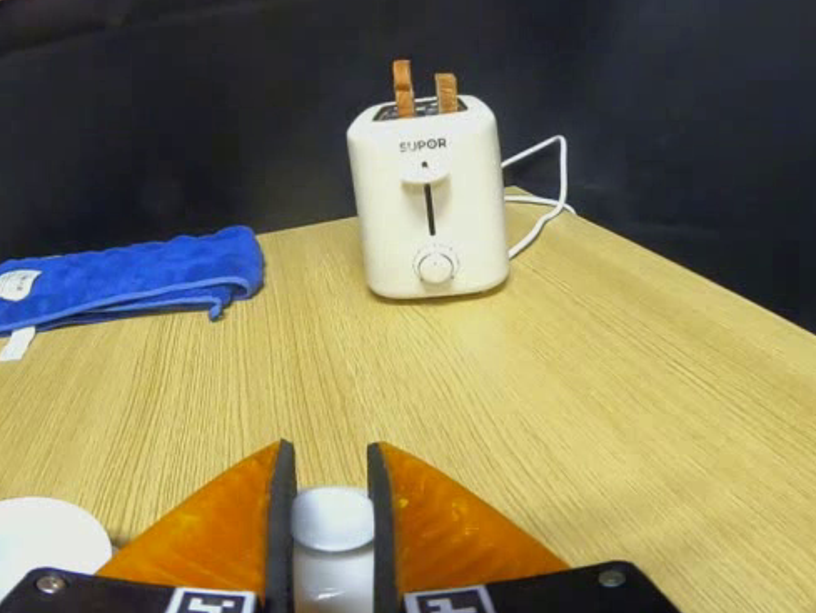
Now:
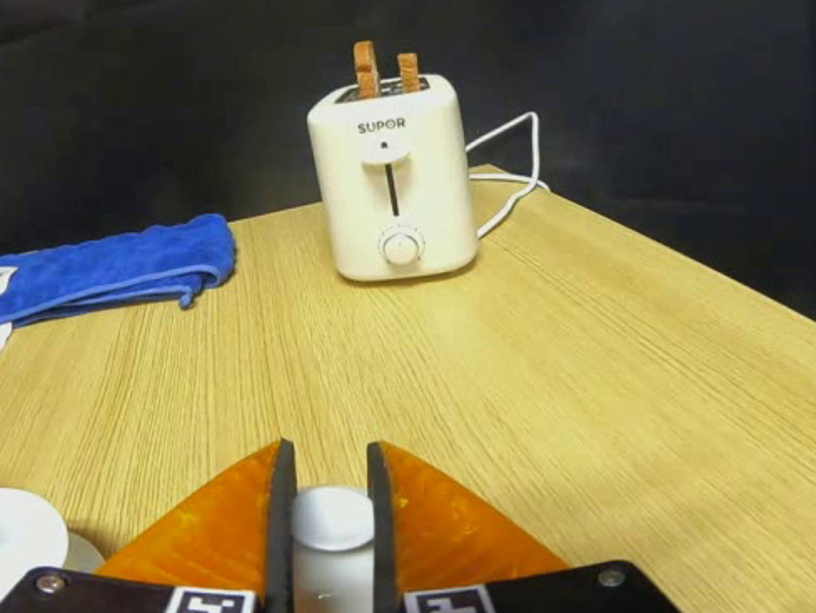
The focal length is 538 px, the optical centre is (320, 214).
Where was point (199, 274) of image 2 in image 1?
[228, 286]
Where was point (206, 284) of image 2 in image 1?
[235, 296]
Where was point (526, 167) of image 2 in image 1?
[553, 190]
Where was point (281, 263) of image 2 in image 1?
[310, 277]
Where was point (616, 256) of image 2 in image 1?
[644, 279]
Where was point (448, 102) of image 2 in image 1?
[486, 124]
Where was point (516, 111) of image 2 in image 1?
[544, 133]
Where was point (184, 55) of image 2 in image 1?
[220, 66]
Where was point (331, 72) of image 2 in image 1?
[365, 89]
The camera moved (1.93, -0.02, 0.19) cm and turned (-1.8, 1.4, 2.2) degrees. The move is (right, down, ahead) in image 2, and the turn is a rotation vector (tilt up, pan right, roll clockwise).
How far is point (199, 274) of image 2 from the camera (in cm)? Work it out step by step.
Same point in image 1: (228, 286)
Lens distortion: too large to triangulate
Depth by eye ≈ 50.7 cm
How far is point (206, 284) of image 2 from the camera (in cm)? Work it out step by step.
Same point in image 1: (235, 296)
Lens distortion: too large to triangulate
Depth by eye ≈ 50.8 cm
